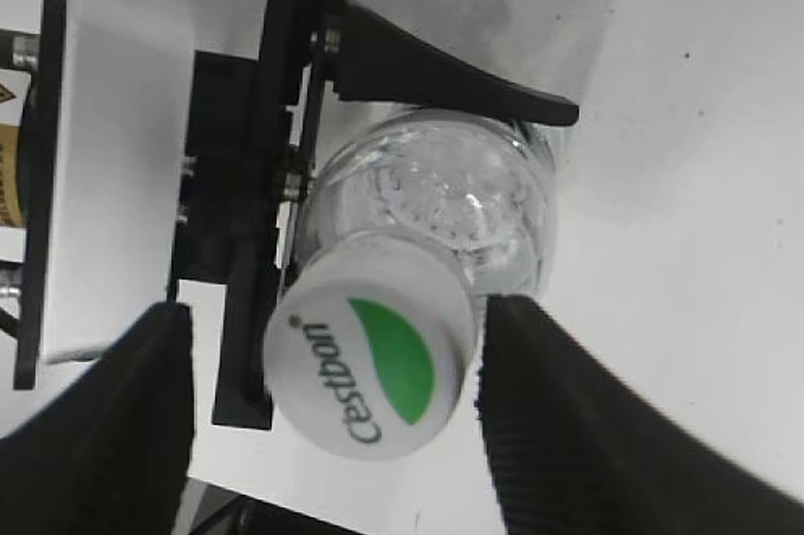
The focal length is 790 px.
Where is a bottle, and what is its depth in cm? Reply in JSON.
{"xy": [427, 220], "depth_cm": 18.7}
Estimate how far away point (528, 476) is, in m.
0.098
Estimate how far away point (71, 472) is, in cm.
7.5
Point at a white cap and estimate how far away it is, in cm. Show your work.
Location: (369, 341)
Opposite edges: (333, 452), (404, 238)
Size in pixels = √((404 − 333)² + (452 − 238)²) = 225 px
True size ≈ 3.8 cm
Depth = focal length × true size / size in pixels = 790 × 3.8 / 225 = 13.3 cm
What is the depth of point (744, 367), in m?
0.295
